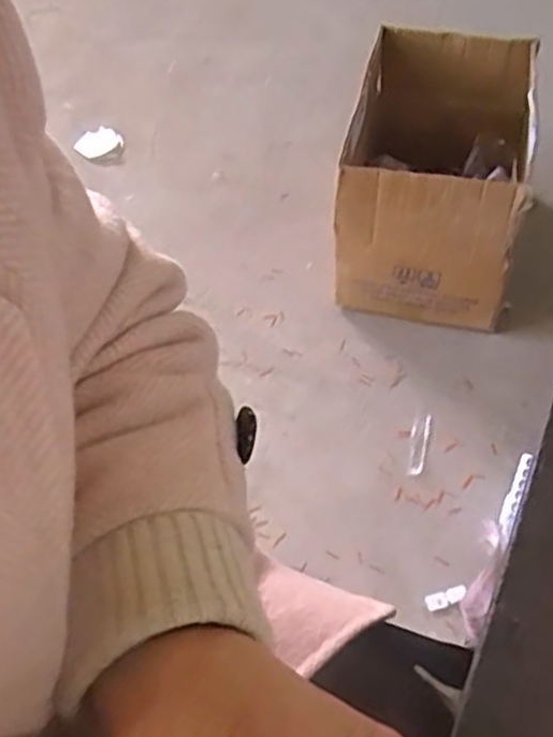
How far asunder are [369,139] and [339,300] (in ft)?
1.09

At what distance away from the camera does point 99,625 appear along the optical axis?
266 millimetres

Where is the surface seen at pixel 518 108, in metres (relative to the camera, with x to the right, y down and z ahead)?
(0.408, -0.439, 1.283)

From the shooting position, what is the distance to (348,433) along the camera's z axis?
1.20 metres

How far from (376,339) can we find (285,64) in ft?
2.71

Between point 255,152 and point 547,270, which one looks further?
point 255,152

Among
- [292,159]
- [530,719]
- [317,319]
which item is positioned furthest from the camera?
[292,159]

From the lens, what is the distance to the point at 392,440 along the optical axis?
1193 millimetres

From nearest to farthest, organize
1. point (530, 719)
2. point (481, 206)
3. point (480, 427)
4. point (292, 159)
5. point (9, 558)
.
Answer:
point (9, 558), point (530, 719), point (481, 206), point (480, 427), point (292, 159)

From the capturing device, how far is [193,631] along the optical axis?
25.5 centimetres

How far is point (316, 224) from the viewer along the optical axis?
1.45 meters

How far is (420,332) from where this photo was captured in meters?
1.29

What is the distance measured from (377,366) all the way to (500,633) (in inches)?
37.50

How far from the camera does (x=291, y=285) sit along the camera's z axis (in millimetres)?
1401

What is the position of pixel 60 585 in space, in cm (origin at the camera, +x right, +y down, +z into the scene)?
(-7.0, 7.0, 25.8)

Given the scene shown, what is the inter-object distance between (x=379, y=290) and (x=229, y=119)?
2.274 feet

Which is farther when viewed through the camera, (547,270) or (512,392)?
(547,270)

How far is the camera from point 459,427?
120.0 cm

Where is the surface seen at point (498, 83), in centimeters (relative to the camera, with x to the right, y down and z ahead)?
(37.1, -47.6, 126.5)

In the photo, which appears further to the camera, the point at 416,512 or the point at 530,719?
the point at 416,512

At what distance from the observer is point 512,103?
1277 mm

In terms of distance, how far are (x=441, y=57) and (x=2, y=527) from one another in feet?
4.07
